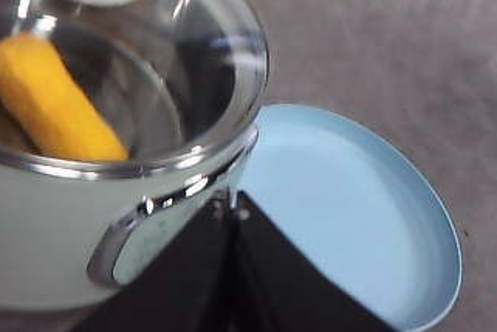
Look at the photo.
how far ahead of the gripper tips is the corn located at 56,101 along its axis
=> About 0.251 m
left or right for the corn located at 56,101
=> Left
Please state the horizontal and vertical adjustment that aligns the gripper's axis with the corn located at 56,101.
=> Left 0.098 m, down 0.083 m
